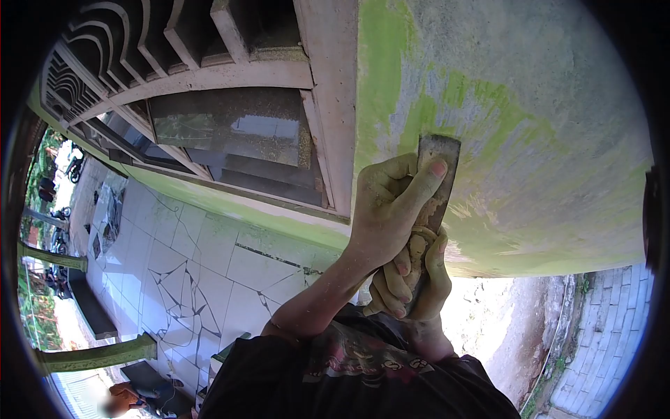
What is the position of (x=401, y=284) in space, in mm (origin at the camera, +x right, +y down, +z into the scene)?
(66, 62, 193)

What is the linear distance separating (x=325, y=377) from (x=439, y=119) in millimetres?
284

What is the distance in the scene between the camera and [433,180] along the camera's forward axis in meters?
0.159

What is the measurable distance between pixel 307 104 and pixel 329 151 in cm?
9.0

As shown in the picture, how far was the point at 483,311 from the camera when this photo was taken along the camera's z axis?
1.941 m

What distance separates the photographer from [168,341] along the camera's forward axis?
1.886 m

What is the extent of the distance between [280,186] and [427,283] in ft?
1.661

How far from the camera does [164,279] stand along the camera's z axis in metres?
2.017

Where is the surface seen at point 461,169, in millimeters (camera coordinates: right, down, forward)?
(132, -52, 187)

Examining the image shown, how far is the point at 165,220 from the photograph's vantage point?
7.317ft

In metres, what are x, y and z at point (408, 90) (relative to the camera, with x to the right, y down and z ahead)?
(0.052, -0.089, 0.122)

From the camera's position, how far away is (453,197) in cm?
25.5

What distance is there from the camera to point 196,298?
1.986m

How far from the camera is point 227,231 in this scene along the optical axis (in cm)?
211.6

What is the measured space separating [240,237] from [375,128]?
219.6 centimetres

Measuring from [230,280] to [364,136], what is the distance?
2.235 m

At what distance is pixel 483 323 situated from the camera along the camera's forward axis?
6.228 ft

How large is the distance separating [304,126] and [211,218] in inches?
90.36
